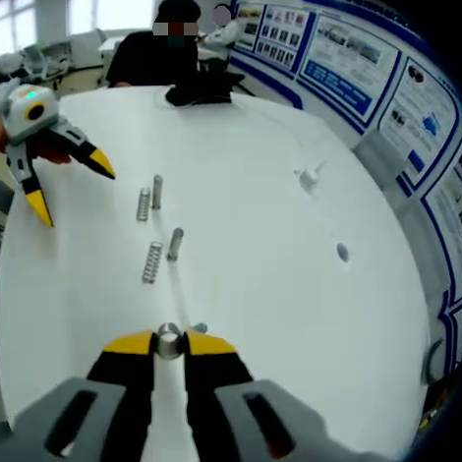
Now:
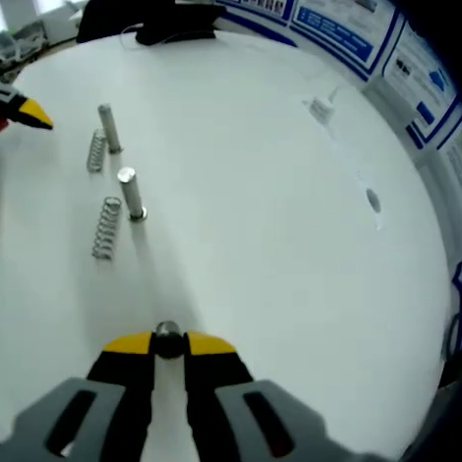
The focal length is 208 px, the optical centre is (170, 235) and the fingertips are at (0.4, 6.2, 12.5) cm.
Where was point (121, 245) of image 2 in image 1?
[161, 275]
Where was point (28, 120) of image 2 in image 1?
[94, 166]
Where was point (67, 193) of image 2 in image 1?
[120, 232]
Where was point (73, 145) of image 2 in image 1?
[122, 195]
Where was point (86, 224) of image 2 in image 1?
[136, 259]
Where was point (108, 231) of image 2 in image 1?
[155, 265]
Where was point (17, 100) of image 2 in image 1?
[87, 147]
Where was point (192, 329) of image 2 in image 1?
[192, 331]
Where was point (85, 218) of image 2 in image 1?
[135, 254]
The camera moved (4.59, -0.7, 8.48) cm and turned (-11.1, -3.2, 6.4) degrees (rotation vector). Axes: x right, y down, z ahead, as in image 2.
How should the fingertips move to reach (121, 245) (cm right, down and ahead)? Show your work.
In image 1: (161, 275)
Lens distortion: small
Without the rotation = (161, 275) rotated by (11.1, 3.2, -6.4) degrees = (175, 234)
Parallax in x = 175 - 121 = 54 px
Pixels from centre = 175 - 170 = 5 px
Depth = (focal length * move right - pixels from centre * move ahead) / parallax = (208 * 4.59 - 5 * 8.48) / 54 = (954.72 - 42.4) / 54 = 912.32 / 54 = 16.9 cm
Right of the camera = (x - centre x) * depth / focal length = (121 - 170) * 16.9 / 208 = -4.0 cm
Down from the camera = (y - centre y) * depth / focal length = (245 - 235) * 16.9 / 208 = 0.8 cm
Offset = (right, down, depth) - fingertips = (-4.0, 0.8, 16.9) - (0.4, 6.2, 12.5) = (-4.4, -5.4, 4.4) cm
Would the fingertips close on that exact spot? no
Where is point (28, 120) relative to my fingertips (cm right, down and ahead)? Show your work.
In image 1: (94, 166)
Lens distortion: too large to triangulate
Depth by eye ≈ 15.3 cm
Right of the camera ≈ -14.9 cm
Down from the camera ≈ -12.1 cm
Offset = (right, down, depth) - fingertips = (-14.9, -12.1, 15.3) - (0.4, 6.2, 12.5) = (-15.3, -18.3, 2.8) cm
Would the fingertips close on that exact spot? no
